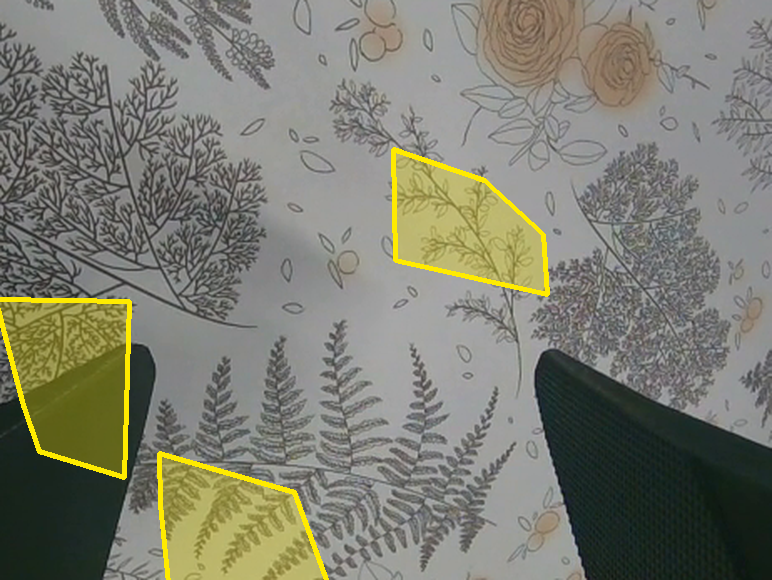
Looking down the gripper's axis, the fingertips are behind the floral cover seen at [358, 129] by 0.072 meters.
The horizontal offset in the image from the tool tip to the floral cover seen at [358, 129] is 0.005 meters to the right.
